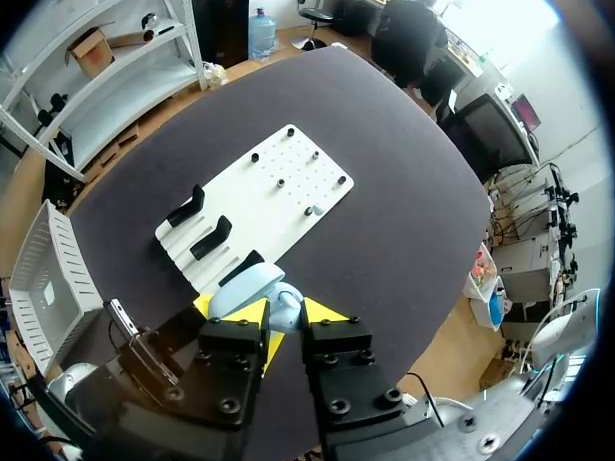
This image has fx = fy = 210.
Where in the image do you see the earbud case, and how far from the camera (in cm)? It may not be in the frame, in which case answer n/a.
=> (249, 289), 9.8 centimetres
